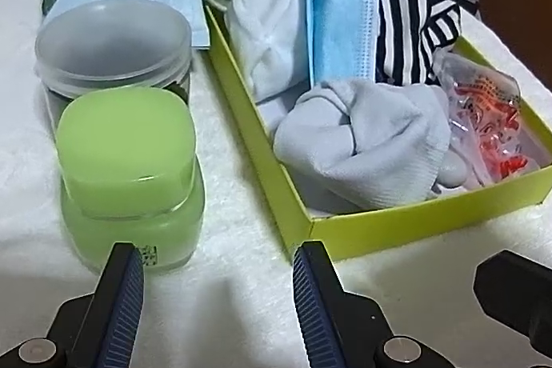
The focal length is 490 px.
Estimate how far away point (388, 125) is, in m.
0.176
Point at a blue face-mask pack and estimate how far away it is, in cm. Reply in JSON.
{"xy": [341, 21], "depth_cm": 22.4}
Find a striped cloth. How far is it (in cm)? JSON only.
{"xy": [415, 26], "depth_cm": 24.3}
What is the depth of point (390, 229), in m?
0.188
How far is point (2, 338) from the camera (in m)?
0.162
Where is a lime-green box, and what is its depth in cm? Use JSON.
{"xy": [415, 220], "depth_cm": 18.8}
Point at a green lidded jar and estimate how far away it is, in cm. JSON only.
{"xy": [131, 182], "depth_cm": 15.2}
